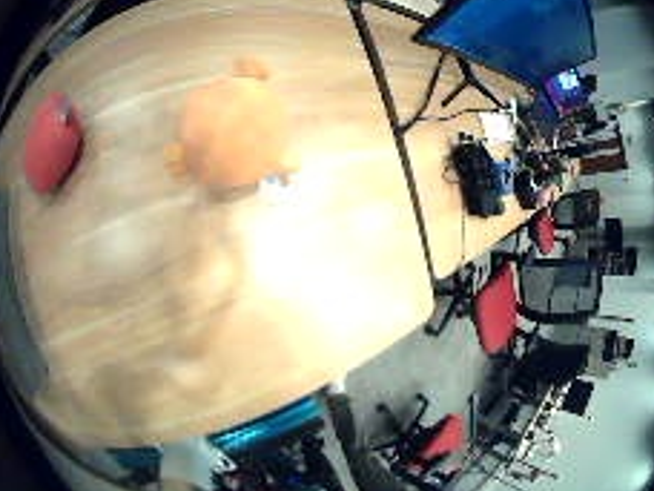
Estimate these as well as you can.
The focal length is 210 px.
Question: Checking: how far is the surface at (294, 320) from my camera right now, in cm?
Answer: 29.8

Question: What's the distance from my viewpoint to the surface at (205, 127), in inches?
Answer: 6.2

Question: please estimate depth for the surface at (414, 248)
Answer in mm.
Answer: 366

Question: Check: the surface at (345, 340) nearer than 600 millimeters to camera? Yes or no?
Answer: Yes.

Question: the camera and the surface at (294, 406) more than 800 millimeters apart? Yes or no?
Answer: No.

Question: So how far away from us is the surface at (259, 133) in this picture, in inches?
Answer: 7.2

